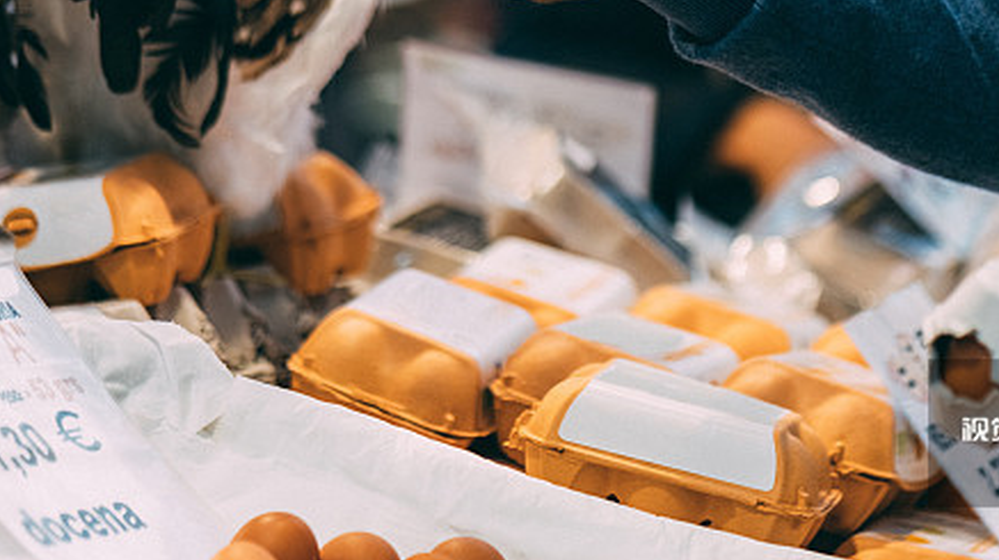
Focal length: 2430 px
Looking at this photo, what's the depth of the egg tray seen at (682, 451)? About 115.1 cm from the camera.
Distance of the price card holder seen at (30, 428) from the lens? Its depth is about 104.3 cm.
